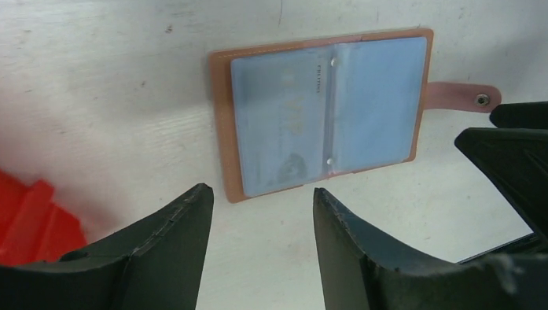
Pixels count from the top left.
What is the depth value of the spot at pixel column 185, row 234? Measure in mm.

Estimated at 107 mm.

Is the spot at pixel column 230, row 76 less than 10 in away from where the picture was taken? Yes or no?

Yes

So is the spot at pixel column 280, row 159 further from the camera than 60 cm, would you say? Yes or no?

No

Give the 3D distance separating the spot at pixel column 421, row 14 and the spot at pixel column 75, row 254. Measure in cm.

It's about 24.7 cm.

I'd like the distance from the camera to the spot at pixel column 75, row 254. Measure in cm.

About 7.4 cm.

